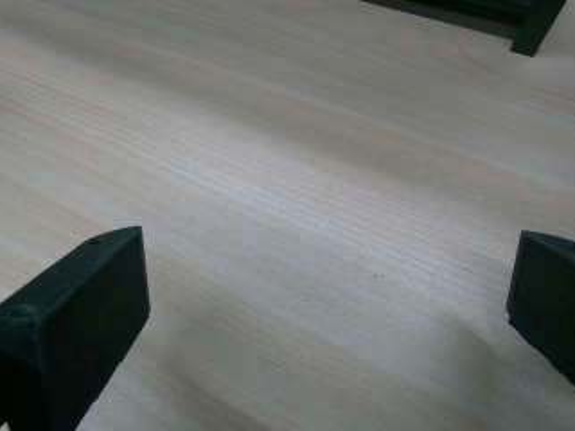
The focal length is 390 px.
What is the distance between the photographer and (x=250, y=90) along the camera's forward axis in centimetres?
15.8

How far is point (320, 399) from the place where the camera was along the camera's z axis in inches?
3.74

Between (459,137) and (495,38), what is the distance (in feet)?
0.226

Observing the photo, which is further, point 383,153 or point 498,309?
point 383,153

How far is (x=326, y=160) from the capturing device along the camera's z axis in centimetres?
13.7

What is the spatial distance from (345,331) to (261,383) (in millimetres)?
26

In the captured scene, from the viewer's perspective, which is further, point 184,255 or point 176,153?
point 176,153

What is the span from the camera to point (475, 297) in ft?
0.355

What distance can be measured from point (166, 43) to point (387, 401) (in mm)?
168

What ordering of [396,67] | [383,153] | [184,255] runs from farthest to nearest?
[396,67] → [383,153] → [184,255]

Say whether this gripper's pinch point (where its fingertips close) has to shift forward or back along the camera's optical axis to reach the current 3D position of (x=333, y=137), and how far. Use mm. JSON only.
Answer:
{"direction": "forward", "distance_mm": 31}

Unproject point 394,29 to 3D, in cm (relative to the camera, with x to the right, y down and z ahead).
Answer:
(5.0, -8.6, 18.0)

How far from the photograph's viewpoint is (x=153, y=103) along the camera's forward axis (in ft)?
0.510

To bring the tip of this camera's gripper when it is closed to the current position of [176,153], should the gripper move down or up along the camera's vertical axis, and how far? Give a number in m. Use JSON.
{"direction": "up", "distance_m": 0.029}

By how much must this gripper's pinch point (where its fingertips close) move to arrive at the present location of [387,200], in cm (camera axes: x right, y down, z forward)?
(2.2, -1.1, 1.5)

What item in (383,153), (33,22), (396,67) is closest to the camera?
(383,153)

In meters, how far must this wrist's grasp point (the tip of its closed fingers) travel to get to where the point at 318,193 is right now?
0.022

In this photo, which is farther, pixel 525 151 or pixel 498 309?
pixel 525 151

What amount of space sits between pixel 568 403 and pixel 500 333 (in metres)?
0.021

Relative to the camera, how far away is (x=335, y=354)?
10.1cm

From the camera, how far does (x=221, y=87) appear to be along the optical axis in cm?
16.0

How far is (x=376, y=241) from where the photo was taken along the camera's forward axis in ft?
0.389

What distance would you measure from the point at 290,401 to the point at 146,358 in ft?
0.127

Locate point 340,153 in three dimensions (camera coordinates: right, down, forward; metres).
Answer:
(0.019, -0.022, 0.138)

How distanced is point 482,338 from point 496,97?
100 millimetres

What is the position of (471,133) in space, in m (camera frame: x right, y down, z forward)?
(0.068, -0.030, 0.143)

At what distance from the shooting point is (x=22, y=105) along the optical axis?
157 mm
